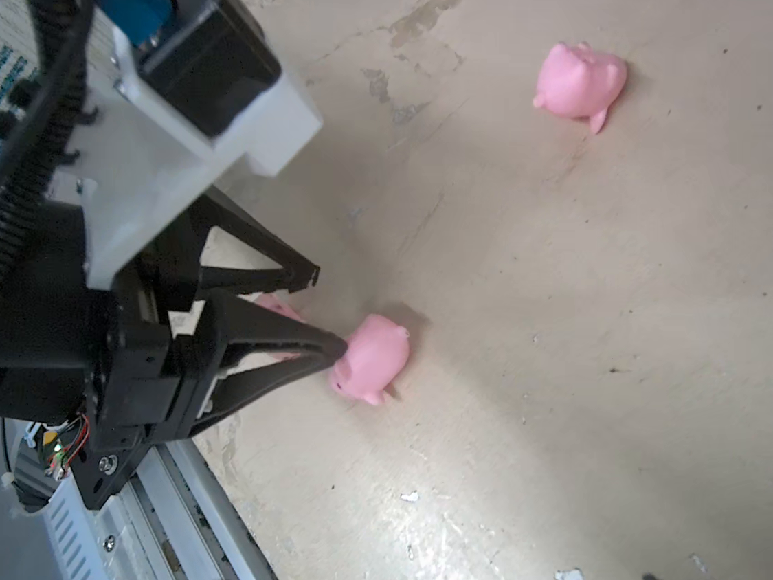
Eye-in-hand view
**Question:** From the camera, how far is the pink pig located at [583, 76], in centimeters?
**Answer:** 20.8 centimeters.

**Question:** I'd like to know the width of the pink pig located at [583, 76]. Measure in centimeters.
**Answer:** 3.8 centimeters.

